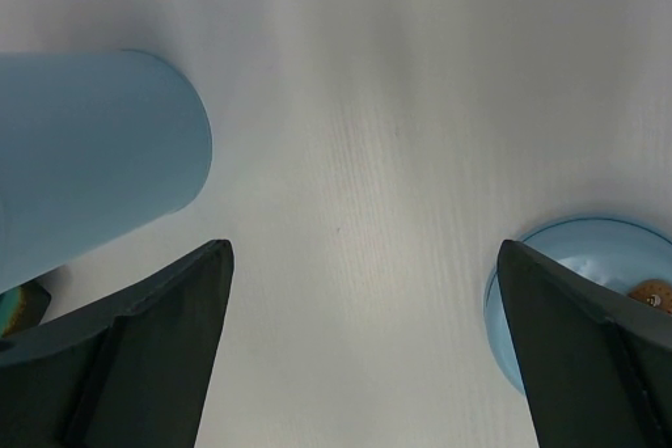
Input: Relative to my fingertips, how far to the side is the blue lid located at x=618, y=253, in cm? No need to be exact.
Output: right 12 centimetres
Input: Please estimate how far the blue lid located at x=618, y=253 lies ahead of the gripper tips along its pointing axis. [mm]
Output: about 45 millimetres
